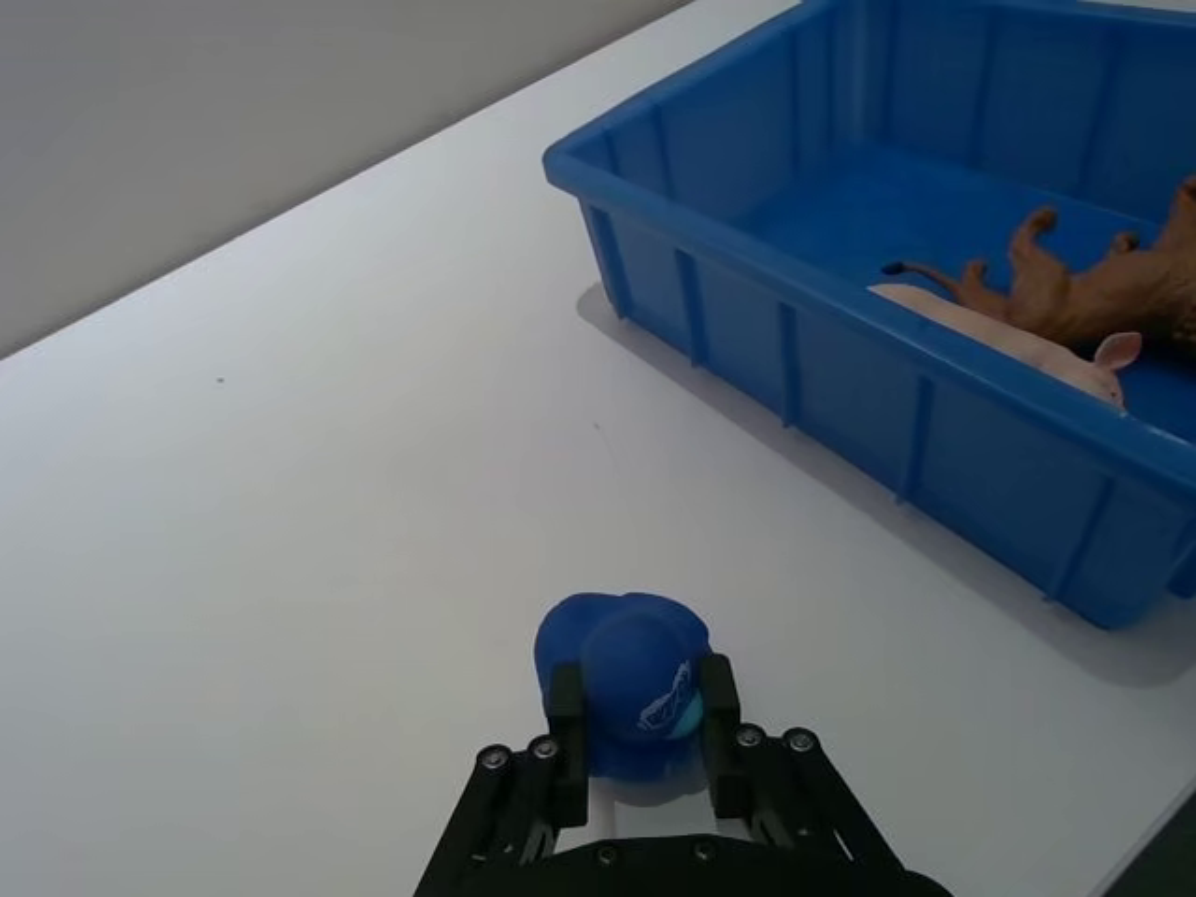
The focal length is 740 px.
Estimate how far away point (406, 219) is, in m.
0.416
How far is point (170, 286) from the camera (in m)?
0.428
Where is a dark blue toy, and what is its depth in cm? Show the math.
Position in the image: (625, 669)
Edges: (623, 595), (623, 778)
Span in the image = 778 - 595 = 183 px
Physical span ≈ 4.2 cm
Depth = focal length · physical span / span in the image = 740 · 4.2 / 183 = 17.0 cm
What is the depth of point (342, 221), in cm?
43.3
